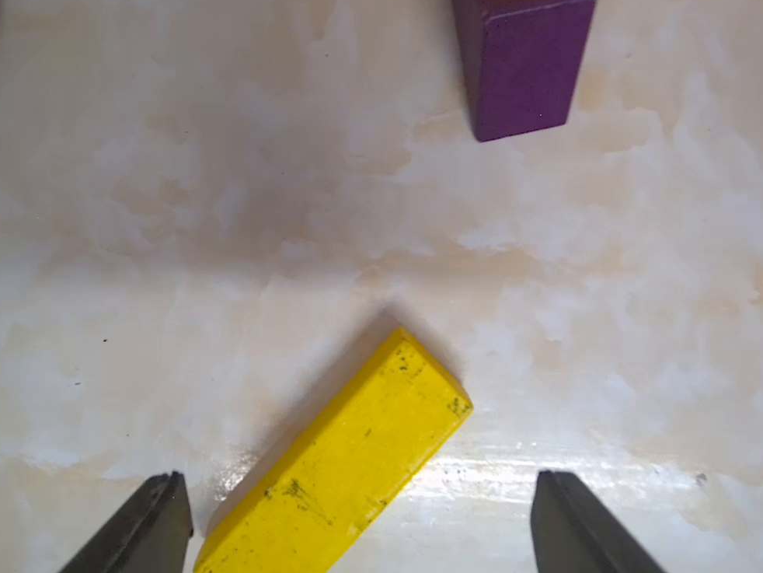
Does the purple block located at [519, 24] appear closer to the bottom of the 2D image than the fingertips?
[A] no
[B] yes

[A]

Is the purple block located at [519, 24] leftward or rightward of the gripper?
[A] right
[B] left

[A]

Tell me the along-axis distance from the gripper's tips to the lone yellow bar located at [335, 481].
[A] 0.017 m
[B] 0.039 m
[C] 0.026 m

[B]

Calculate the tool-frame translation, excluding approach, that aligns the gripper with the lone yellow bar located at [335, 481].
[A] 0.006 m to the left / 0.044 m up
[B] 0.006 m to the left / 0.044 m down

[B]

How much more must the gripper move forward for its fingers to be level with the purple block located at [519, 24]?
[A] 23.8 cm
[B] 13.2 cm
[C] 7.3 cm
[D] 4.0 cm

[C]

